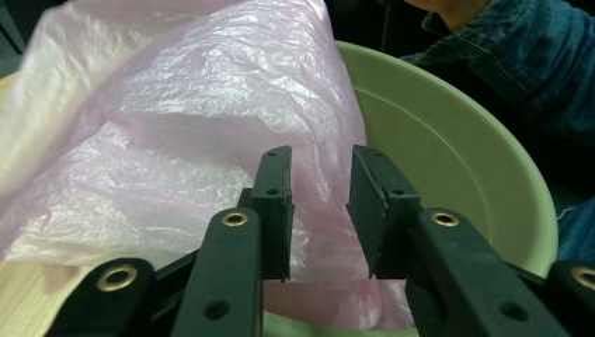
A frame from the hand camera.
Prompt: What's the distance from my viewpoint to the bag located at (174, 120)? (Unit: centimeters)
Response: 16.1 centimeters

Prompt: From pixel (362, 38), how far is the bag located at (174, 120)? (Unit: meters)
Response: 1.082 meters

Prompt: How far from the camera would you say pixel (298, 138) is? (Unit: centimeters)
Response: 15.3 centimeters

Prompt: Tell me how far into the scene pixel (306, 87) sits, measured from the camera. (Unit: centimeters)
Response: 17.1 centimeters

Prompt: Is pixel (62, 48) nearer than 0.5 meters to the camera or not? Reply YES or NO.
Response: YES

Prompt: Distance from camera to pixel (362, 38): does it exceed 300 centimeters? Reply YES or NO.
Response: NO

